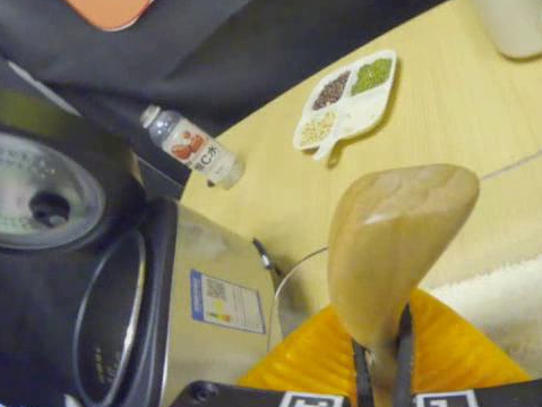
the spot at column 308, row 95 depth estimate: 59.8 cm.
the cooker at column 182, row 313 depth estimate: 24.3 cm.
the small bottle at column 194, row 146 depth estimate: 54.4 cm.
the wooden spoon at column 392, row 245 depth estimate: 8.2 cm.
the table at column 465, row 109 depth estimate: 31.5 cm.
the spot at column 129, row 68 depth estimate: 78.5 cm.
